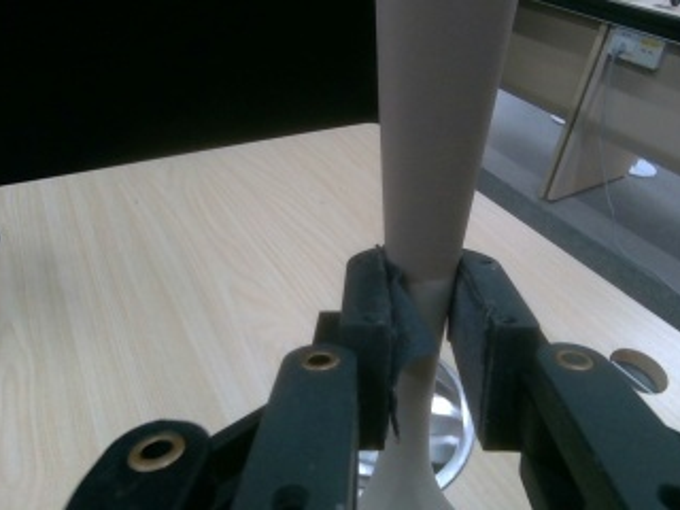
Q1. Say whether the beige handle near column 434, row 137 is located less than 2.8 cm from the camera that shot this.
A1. Nope.

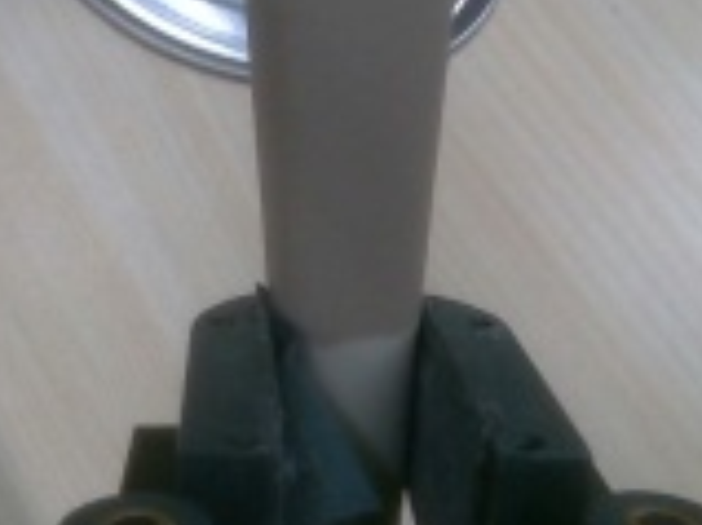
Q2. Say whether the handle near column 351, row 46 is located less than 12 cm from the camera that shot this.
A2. Yep.

